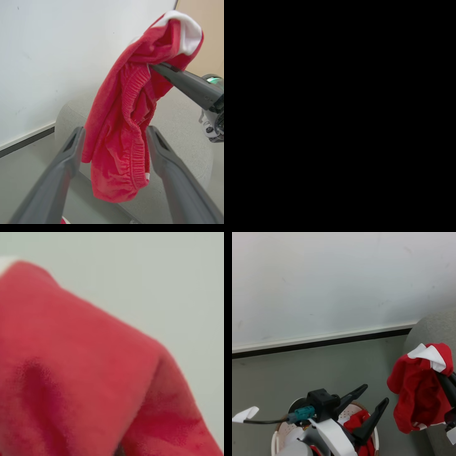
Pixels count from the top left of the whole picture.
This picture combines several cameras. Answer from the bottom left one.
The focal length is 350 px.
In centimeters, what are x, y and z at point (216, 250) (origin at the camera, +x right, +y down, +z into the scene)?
(16.8, -14.9, 61.1)

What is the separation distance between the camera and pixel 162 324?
65.7 centimetres

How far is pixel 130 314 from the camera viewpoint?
2.211 feet

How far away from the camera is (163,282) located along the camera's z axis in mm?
647

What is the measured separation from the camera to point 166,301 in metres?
0.649

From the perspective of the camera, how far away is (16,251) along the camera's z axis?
73.9 cm

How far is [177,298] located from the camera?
0.643 metres

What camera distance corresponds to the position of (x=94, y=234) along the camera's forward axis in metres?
0.679

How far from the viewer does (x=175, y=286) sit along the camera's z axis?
2.104 ft

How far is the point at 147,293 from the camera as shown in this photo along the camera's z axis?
66.0 centimetres
